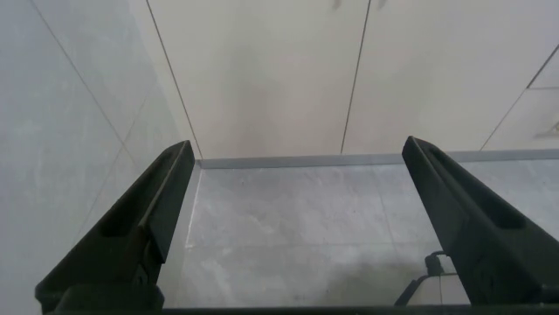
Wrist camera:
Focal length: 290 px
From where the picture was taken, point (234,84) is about 60.1 centimetres away.
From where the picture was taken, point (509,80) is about 61.6 centimetres away.
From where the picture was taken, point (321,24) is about 51.2 centimetres away.
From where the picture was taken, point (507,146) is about 77.6 centimetres away.
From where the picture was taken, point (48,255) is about 34.4 centimetres away.
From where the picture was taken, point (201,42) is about 53.3 centimetres away.
